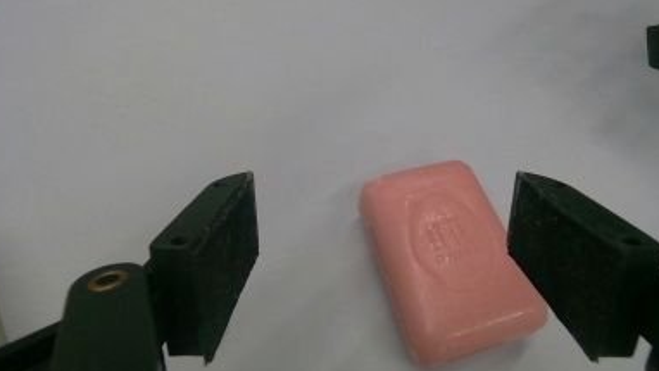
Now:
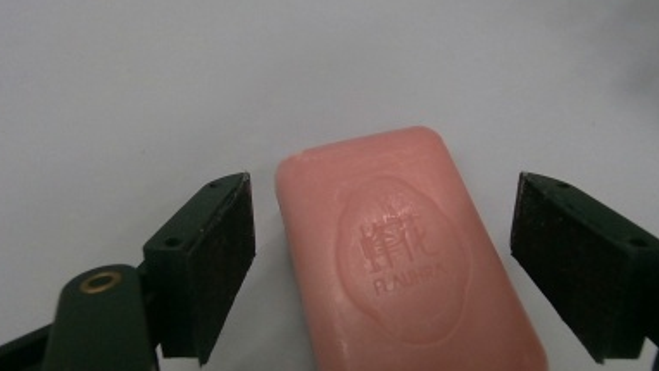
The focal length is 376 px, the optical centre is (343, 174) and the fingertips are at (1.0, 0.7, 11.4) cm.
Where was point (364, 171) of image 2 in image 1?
[423, 189]
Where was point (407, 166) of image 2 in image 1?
[450, 186]
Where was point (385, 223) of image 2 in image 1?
[439, 221]
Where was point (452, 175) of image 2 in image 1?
[480, 191]
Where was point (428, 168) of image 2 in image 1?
[464, 187]
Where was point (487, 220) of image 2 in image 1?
[503, 220]
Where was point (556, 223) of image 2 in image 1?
[551, 222]
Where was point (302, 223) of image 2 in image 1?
[385, 222]
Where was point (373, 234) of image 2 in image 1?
[433, 228]
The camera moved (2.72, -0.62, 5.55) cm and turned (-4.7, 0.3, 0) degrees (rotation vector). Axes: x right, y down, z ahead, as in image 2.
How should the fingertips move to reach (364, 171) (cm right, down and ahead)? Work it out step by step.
Same point in image 1: (423, 189)
Lens distortion: small
With the camera's turn undone = (423, 189) rotated by (4.7, -0.3, 0) degrees = (421, 158)
Parallax in x = 421 - 364 = 57 px
Pixels from centre = 421 - 343 = 78 px
Depth = (focal length * move right - pixels from centre * move ahead) / parallax = (376 * 2.72 - 78 * 5.55) / 57 = (1022.72 - 432.9) / 57 = 589.82 / 57 = 10.3 cm
Right of the camera = (x - centre x) * depth / focal length = (364 - 343) * 10.3 / 376 = 0.6 cm
Down from the camera = (y - centre y) * depth / focal length = (171 - 174) * 10.3 / 376 = -0.1 cm
From the fingertips = (right, down, depth) - fingertips = (0.6, -0.1, 10.3) - (1.0, 0.7, 11.4) = (-0.4, -0.8, -1.1) cm
Between the fingers? maybe
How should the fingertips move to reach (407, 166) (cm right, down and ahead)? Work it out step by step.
Same point in image 1: (450, 186)
Lens distortion: small
With the camera's turn undone = (450, 186) rotated by (4.7, -0.3, 0) degrees = (448, 155)
Parallax in x = 448 - 407 = 41 px
Pixels from centre = 448 - 343 = 105 px
Depth = (focal length * move right - pixels from centre * move ahead) / parallax = (376 * 2.72 - 105 * 5.55) / 41 = (1022.72 - 582.75) / 41 = 439.97 / 41 = 10.7 cm
Right of the camera = (x - centre x) * depth / focal length = (407 - 343) * 10.7 / 376 = 1.8 cm
Down from the camera = (y - centre y) * depth / focal length = (166 - 174) * 10.7 / 376 = -0.2 cm
From the fingertips = (right, down, depth) - fingertips = (1.8, -0.2, 10.7) - (1.0, 0.7, 11.4) = (0.8, -0.9, -0.7) cm
Between the fingers? maybe
